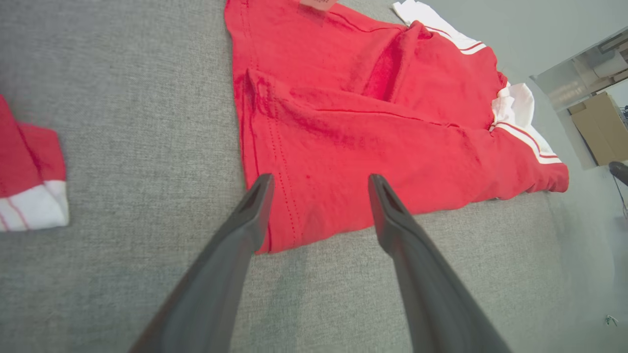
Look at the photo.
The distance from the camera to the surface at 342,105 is 17.4 centimeters.
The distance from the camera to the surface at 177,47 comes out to 14.9 centimeters.
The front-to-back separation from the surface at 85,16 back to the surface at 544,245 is 15.3 centimeters.
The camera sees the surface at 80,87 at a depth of 11.9 centimeters.
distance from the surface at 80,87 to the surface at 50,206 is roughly 6.3 centimeters
